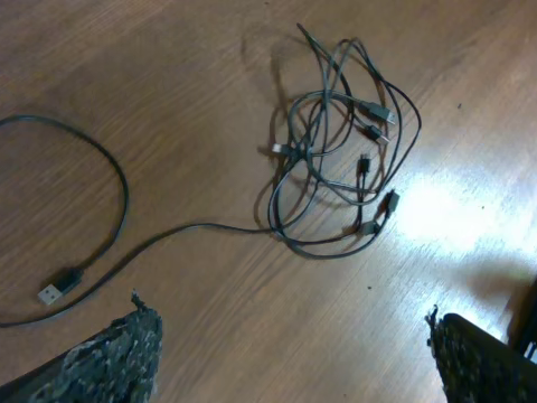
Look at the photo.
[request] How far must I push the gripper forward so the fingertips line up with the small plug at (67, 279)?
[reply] 17.1 cm
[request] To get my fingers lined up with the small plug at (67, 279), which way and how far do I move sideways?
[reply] 20.0 cm left
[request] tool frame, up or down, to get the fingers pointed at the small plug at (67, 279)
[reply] down
